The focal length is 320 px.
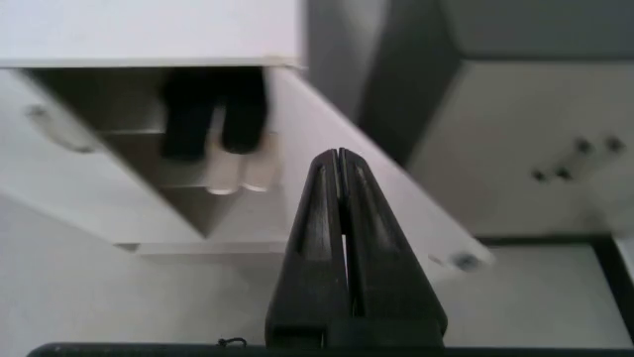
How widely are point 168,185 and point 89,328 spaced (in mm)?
596

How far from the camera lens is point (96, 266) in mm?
1036

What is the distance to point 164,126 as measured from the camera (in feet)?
1.851

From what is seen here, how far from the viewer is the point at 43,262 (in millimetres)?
1038

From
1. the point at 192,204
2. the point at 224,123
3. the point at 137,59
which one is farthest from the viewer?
the point at 192,204

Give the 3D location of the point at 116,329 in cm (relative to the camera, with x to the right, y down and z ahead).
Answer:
(-60.3, 46.3, 97.4)

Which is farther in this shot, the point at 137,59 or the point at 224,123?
the point at 224,123

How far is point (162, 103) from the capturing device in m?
0.611

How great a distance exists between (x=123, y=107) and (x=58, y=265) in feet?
2.468

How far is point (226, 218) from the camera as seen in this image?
98.5 cm

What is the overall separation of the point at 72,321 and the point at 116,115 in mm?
760

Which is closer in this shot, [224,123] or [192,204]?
[224,123]

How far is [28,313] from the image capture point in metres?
0.980

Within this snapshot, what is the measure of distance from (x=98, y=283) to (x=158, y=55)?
3.103 ft

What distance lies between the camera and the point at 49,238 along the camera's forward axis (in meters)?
1.067

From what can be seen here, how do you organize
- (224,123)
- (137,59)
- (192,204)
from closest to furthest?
1. (137,59)
2. (224,123)
3. (192,204)

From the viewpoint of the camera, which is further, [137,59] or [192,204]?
[192,204]

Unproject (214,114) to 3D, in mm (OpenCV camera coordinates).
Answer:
(-180, -112, 581)

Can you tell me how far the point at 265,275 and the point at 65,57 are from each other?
32.07 inches

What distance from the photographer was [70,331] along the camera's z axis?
96.8 centimetres

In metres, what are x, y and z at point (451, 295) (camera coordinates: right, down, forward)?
(0.472, 0.408, 1.117)

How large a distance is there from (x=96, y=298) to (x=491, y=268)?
132.1cm

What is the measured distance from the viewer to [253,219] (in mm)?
984
